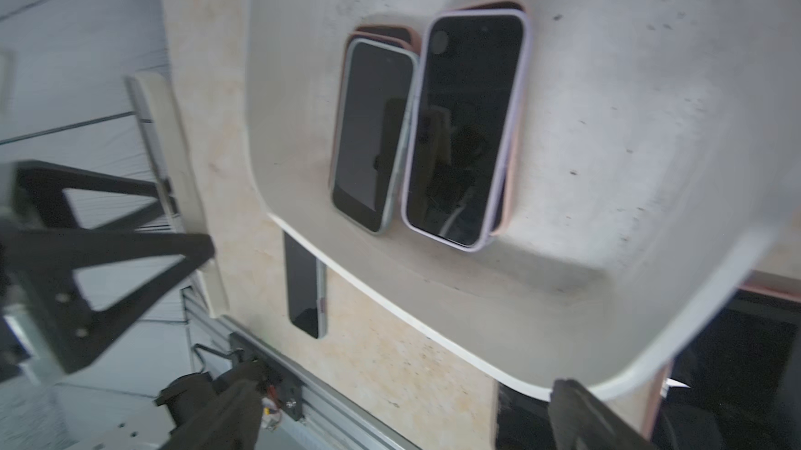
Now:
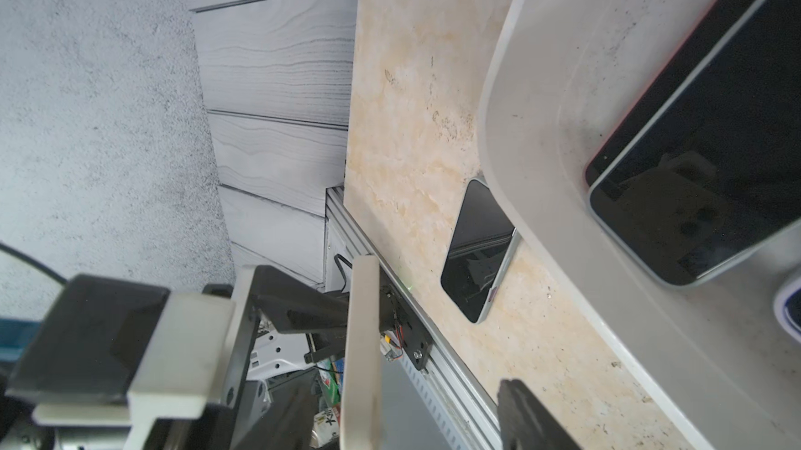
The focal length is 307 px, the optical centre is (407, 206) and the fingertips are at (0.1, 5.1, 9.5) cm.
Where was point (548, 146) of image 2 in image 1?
[305, 176]
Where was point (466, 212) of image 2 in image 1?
[288, 249]
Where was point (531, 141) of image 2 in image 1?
[294, 177]
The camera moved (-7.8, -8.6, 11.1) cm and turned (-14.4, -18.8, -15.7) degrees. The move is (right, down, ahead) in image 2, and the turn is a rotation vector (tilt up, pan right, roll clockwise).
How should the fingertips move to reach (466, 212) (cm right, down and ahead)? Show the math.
In image 1: (288, 249)
Lens distortion: small
With the camera's turn undone = (288, 249) rotated by (14.4, 18.8, 15.7) degrees = (397, 153)
Disparity in x = 397 − 466 = -69 px
Pixels from centre = 397 − 407 = -10 px
Depth = (focal length × move right − pixels from centre × move ahead) / disparity = (307 × (-7.8) − (-10) × 11.1) / (-69) = (-2394.6 − (-111)) / (-69) = -2283.6 / (-69) = 33.1 cm
Right of the camera = (x − centre x) × depth / focal length = (466 − 407) × 33.1 / 307 = 6.4 cm
Down from the camera = (y − centre y) × depth / focal length = (212 − 206) × 33.1 / 307 = 0.6 cm
Offset = (right, down, depth) − fingertips = (6.4, 0.6, 33.1) − (0.1, 5.1, 9.5) = (6.3, -4.5, 23.6) cm
Is that point where the fingertips would close? no
